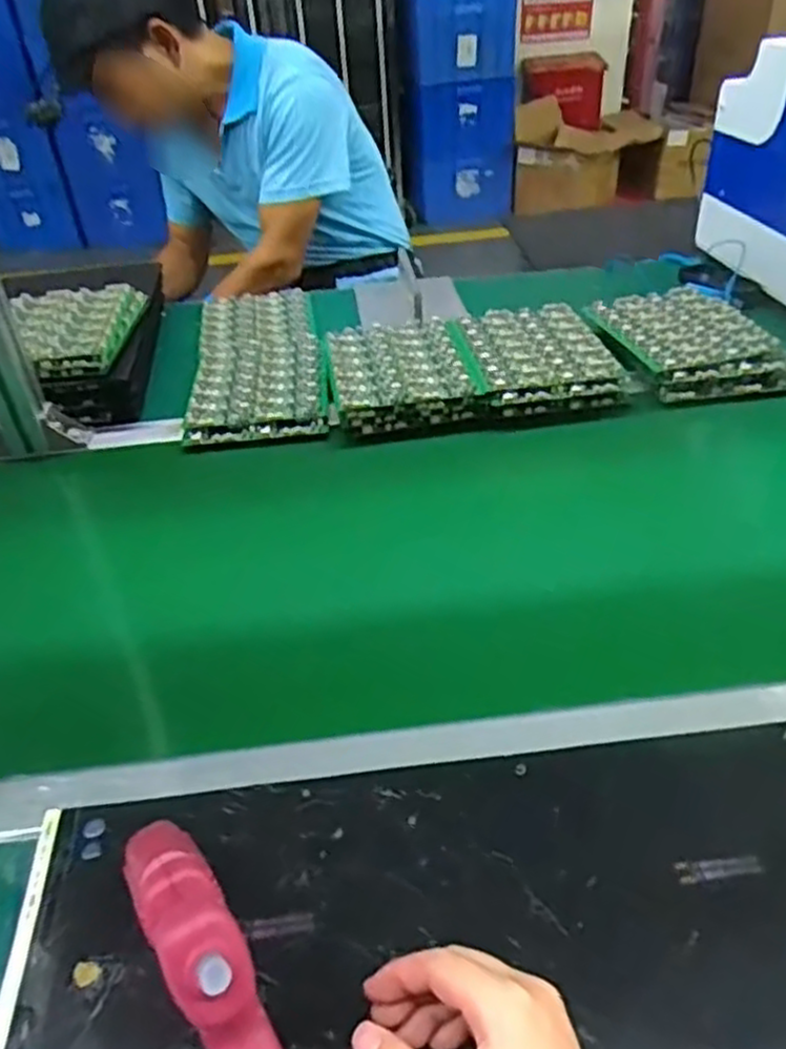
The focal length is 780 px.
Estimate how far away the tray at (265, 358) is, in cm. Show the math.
Edge pixels: (256, 295), (256, 443)
True span ≈ 17.8 cm
Apparent span = 443 - 295 = 148 px
Distance from the camera = focal length · true span / apparent span = 780 · 17.8 / 148 = 93.8 cm
